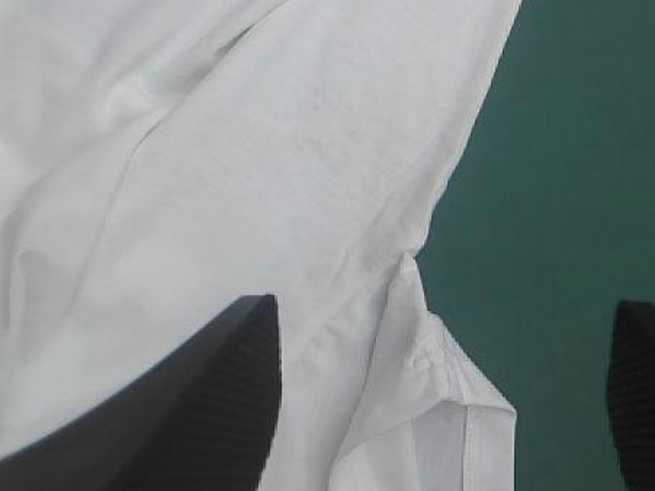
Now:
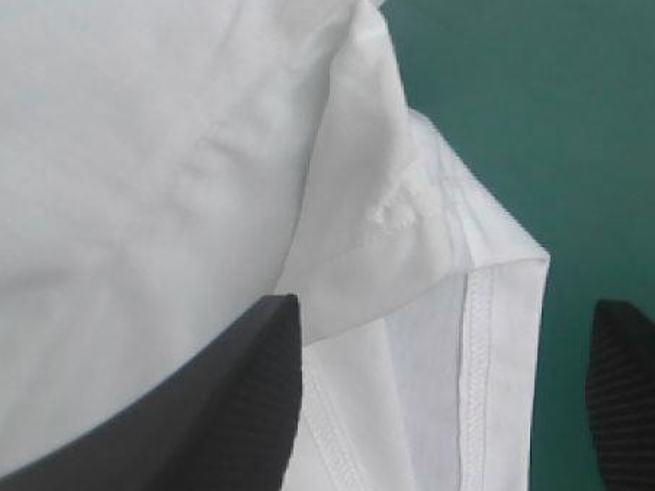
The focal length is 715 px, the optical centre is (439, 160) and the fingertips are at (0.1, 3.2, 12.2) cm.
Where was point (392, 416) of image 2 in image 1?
out of view
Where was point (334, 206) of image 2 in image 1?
[387, 361]
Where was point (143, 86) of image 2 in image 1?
[296, 298]
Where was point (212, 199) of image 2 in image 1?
[324, 361]
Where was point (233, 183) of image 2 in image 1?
[336, 352]
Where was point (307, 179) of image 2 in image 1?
[374, 350]
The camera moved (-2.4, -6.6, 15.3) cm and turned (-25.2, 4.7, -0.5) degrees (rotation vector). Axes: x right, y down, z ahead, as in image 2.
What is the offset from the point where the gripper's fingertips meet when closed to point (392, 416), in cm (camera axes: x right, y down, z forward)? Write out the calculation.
In image 1: out of view, so can't triangulate
Estimated depth ≈ 20.7 cm
Right of the camera = (x - centre x) × depth / focal length = (392 - 439) × 20.7 / 715 = -1.4 cm
Down from the camera = (y - centre y) × depth / focal length = (416 - 160) × 20.7 / 715 = 7.4 cm
From the fingertips = (right, down, depth) - fingertips = (-1.4, 7.4, 20.7) - (0.1, 3.2, 12.2) = (-1.5, 4.2, 8.5) cm
Is that point where the fingertips would close? no
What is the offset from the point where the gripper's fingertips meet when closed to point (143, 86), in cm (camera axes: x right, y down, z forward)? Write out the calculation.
In image 1: (296, 298)
Lens distortion: small
Without the rotation = (296, 298) rotated by (25.2, -4.7, 0.5) degrees = (231, -24)
Shift in y = -24 - 86 = -110 px
Pixels from centre = -24 - 160 = -184 px
Depth = (focal length × move down - pixels from centre × move ahead) / shift = (715 × (-6.6) - (-184) × 15.3) / (-110) = (-4719 - (-2815.2)) / (-110) = -1903.8 / (-110) = 17.3 cm
Right of the camera = (x - centre x) × depth / focal length = (143 - 439) × 17.3 / 715 = -7.2 cm
Down from the camera = (y - centre y) × depth / focal length = (86 - 160) × 17.3 / 715 = -1.8 cm
From the fingertips = (right, down, depth) - fingertips = (-7.2, -1.8, 17.3) - (0.1, 3.2, 12.2) = (-7.3, -5.0, 5.1) cm
Is that point where the fingertips would close? no
